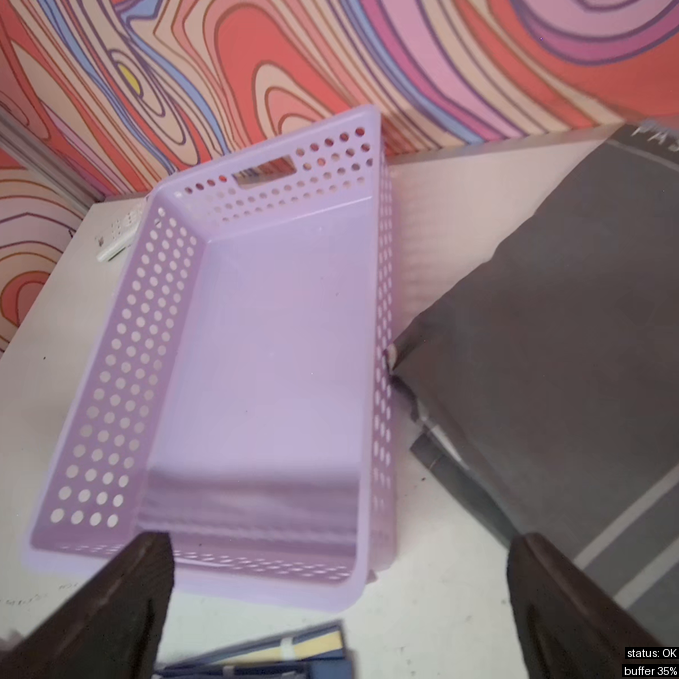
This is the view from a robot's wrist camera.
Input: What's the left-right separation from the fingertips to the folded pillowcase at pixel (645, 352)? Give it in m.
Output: Right 0.178m
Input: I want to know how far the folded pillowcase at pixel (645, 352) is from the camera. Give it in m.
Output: About 0.230m
